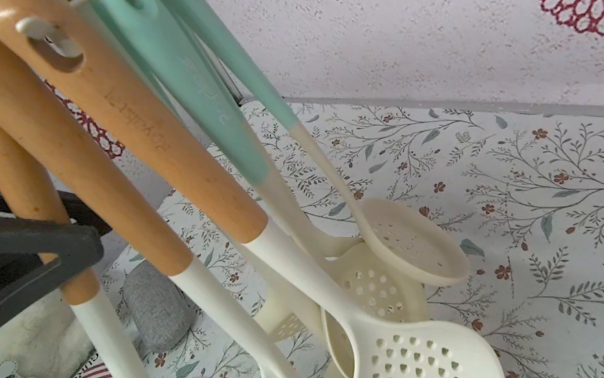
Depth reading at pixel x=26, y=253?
20.2 centimeters
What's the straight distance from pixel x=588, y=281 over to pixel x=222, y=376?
42.0 centimeters
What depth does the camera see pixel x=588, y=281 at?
39.8 centimeters
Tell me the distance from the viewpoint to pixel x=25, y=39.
14.8 centimeters
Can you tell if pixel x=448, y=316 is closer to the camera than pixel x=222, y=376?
yes
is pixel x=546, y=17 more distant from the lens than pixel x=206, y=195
yes
